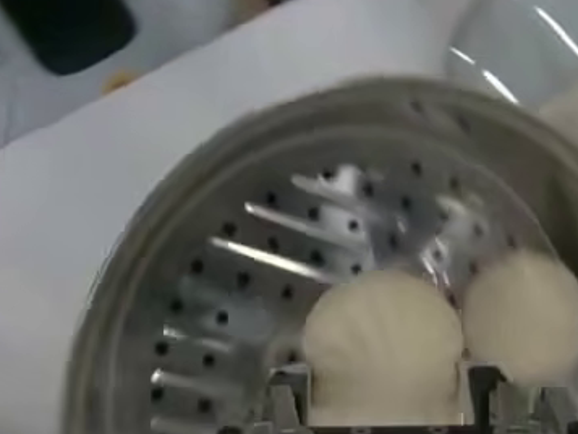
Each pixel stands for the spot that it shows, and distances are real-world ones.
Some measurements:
**How far are pixel (177,106) and pixel (15,405) from each other?**
249 mm

**Work out how far pixel (15,405) is from the camera's viewpoint.**
396 mm

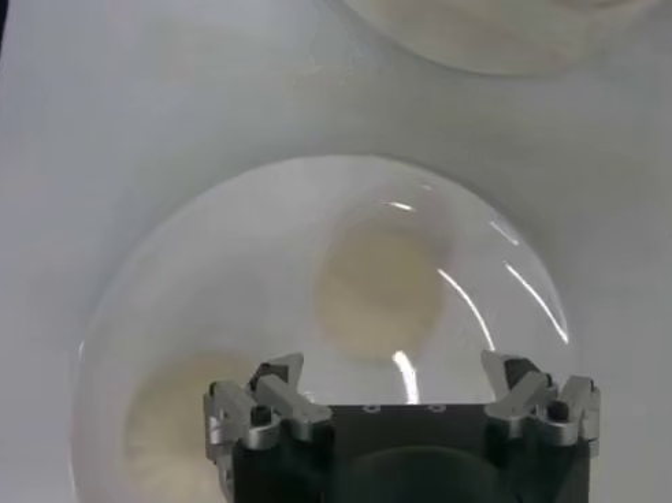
**How far are pixel (145,432) and the bun at (381,290) from each other?**
165 mm

**Work out how far the bun at (381,290) is from the camera's viewpoint.**
288 mm

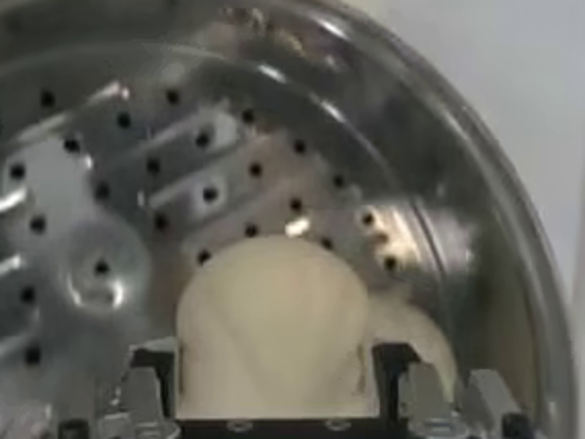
**How far are pixel (563,87) and pixel (259,85) from each other?**
296 mm

**Work out how far pixel (325,52) is from the camera's viewpoint.**
262 mm

